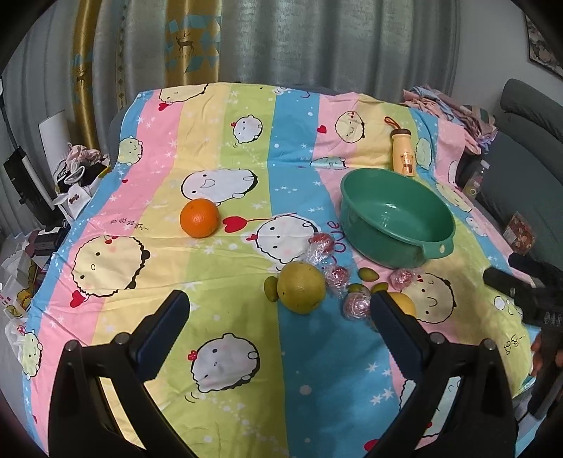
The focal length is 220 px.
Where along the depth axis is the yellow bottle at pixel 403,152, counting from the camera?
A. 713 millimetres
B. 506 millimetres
B
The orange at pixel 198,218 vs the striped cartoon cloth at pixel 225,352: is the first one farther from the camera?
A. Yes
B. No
A
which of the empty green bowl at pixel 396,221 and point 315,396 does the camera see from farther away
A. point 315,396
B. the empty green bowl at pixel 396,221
B
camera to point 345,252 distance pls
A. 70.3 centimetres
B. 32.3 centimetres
B
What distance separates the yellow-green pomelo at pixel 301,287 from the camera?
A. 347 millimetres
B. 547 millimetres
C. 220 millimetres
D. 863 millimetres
C
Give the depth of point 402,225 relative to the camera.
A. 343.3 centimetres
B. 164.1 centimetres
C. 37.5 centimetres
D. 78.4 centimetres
C
